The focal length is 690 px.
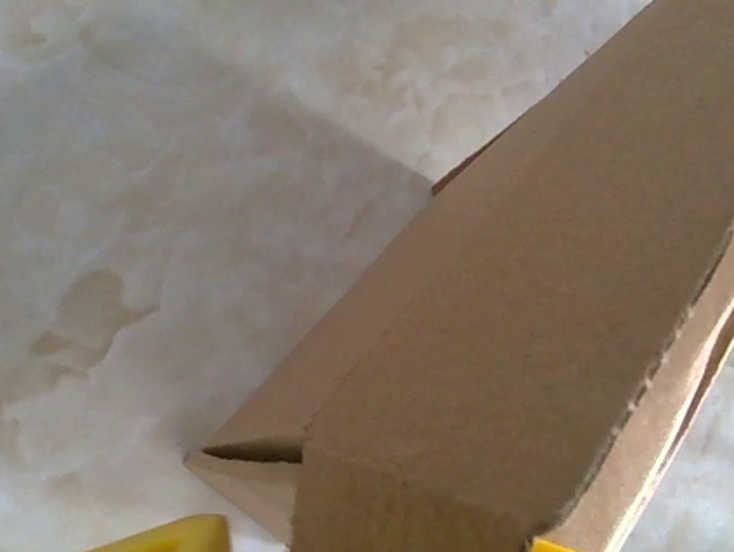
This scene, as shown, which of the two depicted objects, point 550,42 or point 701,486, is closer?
point 701,486

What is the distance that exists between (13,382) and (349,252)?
0.134m

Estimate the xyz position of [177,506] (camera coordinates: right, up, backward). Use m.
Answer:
(-0.066, -0.081, -0.233)

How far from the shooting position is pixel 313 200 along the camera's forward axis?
0.279 m

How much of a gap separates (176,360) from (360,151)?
0.382ft

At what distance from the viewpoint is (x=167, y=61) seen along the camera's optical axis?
0.886 ft

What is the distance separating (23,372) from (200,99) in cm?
12.4

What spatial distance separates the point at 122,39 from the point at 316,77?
0.261 ft

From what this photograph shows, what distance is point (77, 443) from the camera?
0.226 m

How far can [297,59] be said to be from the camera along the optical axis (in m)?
0.291

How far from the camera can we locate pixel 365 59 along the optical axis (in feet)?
0.996

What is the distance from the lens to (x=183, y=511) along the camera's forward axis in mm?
234

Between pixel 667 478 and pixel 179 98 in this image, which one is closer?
pixel 179 98

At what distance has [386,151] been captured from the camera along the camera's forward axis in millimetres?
297

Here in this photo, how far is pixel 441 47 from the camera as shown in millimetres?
320

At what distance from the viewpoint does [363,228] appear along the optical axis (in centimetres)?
28.5

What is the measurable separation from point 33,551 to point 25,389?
0.174 ft

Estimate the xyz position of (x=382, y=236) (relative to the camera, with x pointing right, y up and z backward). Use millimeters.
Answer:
(6, 16, -287)

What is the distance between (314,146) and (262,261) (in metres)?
0.055

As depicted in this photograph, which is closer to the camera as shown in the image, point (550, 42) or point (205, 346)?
point (205, 346)

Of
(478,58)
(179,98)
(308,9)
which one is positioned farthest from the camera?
(478,58)

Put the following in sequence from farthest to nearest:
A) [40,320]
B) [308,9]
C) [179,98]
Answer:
[308,9] → [179,98] → [40,320]

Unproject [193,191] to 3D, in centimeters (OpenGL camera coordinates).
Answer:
(-6.7, 3.2, -26.2)
